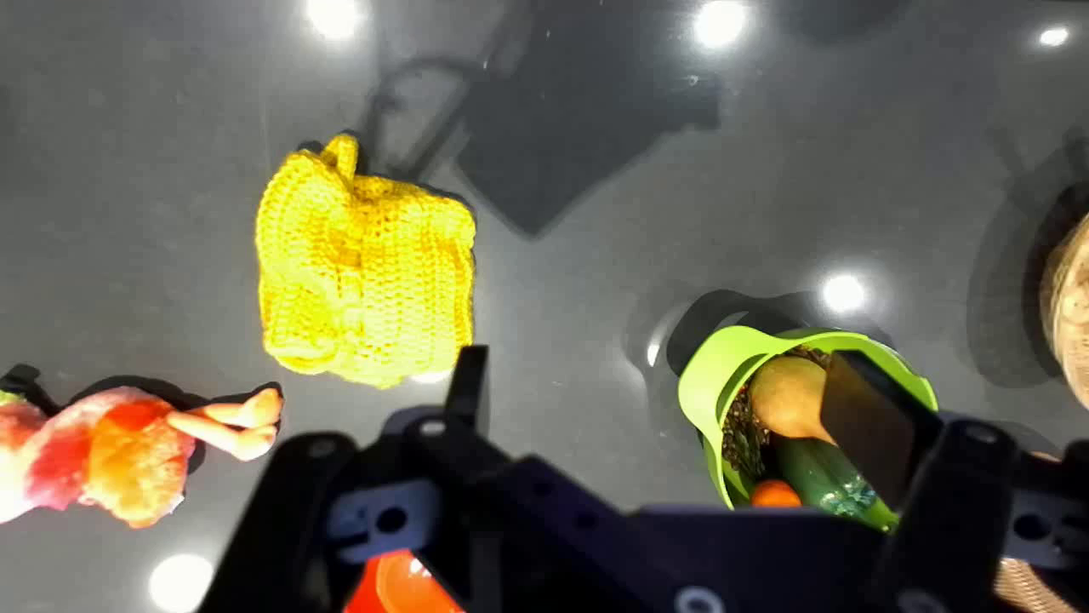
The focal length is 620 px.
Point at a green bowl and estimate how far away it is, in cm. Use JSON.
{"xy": [738, 347], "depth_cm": 47.0}
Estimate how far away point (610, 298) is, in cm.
53.4
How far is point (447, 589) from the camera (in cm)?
10.8
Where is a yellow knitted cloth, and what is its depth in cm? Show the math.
Pixel: (364, 241)
Opposite edges: (259, 258), (472, 262)
Apparent size = sqrt((472 - 259)^2 + (262 - 258)^2) = 213 px
Physical size ≈ 15.7 cm
Depth = focal length * physical size / apparent size = 620 * 15.7 / 213 = 45.7 cm
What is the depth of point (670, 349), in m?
0.550
